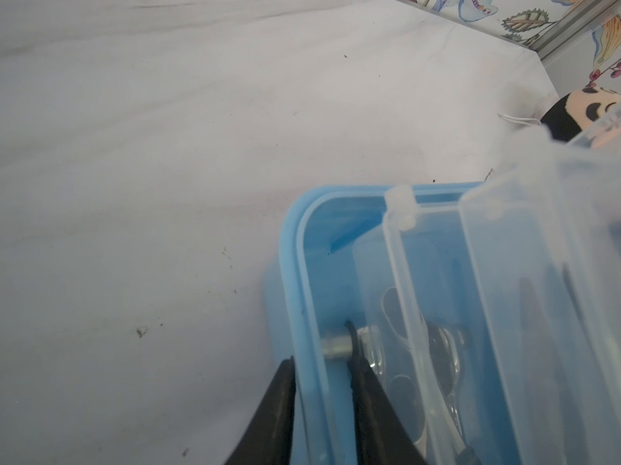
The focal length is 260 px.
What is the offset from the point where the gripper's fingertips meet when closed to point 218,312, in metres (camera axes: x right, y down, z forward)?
(-0.051, -0.011, 0.042)

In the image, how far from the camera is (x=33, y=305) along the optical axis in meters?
0.11

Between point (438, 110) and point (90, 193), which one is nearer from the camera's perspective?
point (90, 193)

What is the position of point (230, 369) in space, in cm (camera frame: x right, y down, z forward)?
(-3.9, 6.3, 13.3)

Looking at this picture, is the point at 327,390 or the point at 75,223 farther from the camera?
the point at 75,223

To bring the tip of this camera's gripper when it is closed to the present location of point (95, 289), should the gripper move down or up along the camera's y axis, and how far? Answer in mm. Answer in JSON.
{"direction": "up", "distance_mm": 25}

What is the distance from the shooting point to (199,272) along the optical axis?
13.9 centimetres

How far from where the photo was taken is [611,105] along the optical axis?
247 millimetres

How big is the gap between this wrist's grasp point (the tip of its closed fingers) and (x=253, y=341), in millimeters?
56

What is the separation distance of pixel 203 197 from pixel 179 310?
0.188 ft

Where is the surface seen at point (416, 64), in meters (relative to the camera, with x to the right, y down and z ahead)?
(0.117, -0.172, 0.274)

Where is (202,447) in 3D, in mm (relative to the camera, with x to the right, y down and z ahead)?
(-47, 89, 121)

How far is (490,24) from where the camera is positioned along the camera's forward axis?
1.361ft

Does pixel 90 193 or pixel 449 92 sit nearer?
pixel 90 193

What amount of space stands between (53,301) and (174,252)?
0.05m

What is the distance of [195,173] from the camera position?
15.2 centimetres

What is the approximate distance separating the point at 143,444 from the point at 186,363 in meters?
0.03

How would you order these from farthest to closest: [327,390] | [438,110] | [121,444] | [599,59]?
1. [599,59]
2. [438,110]
3. [121,444]
4. [327,390]

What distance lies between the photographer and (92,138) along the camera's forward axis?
138mm

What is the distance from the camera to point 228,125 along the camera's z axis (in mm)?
169

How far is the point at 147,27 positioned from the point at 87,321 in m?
0.17

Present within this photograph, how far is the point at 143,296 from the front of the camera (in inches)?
5.03

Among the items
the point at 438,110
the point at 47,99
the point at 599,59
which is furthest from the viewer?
the point at 599,59

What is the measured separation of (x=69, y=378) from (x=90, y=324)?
0.02 metres

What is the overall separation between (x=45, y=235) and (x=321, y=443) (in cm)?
13.8

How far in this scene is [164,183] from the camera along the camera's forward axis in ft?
0.47

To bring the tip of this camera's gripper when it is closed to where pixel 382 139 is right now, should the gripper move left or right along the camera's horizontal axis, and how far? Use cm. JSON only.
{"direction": "right", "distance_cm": 5.7}
